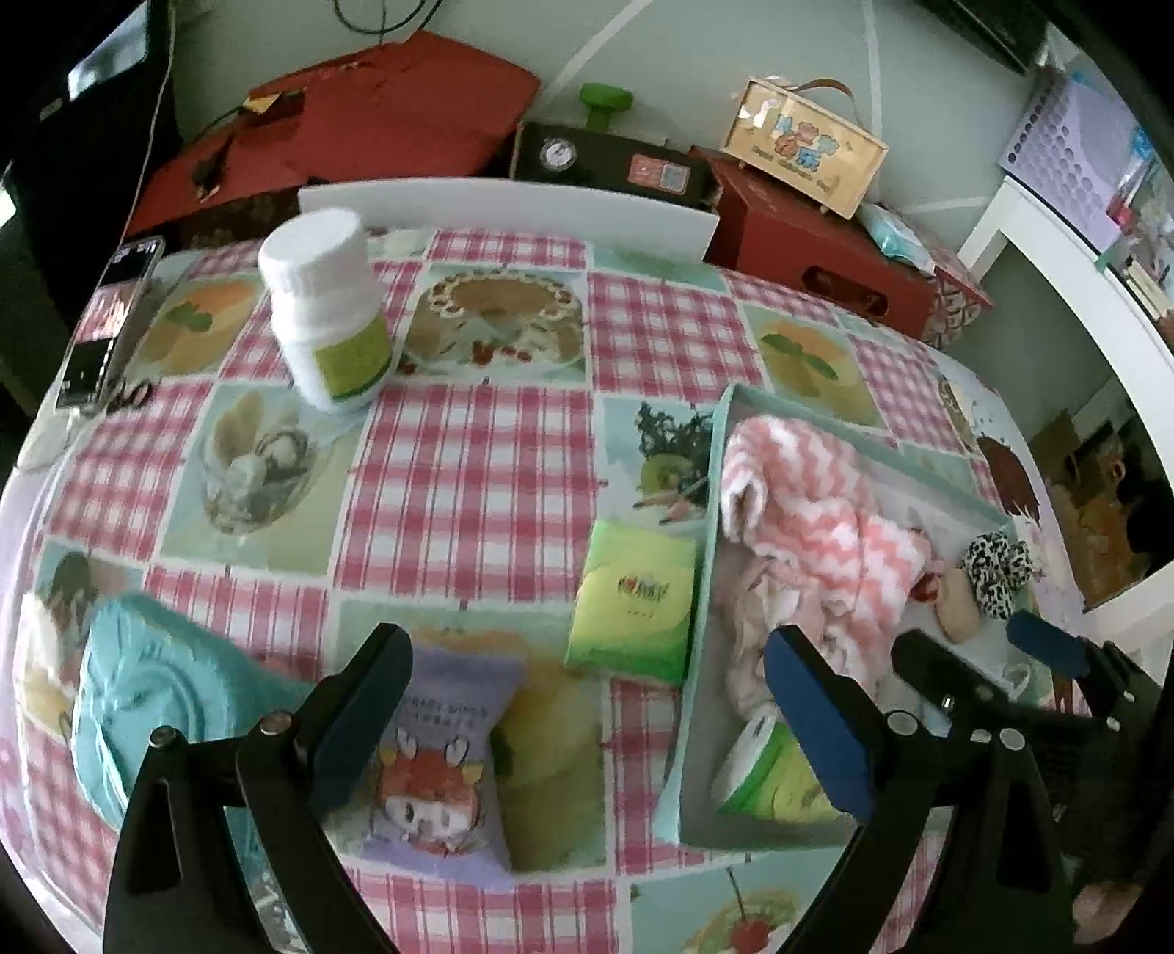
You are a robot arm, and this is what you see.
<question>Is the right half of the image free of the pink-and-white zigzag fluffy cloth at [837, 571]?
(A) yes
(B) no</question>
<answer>B</answer>
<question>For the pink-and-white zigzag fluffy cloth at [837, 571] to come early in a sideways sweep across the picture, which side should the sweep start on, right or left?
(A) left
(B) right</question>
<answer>B</answer>
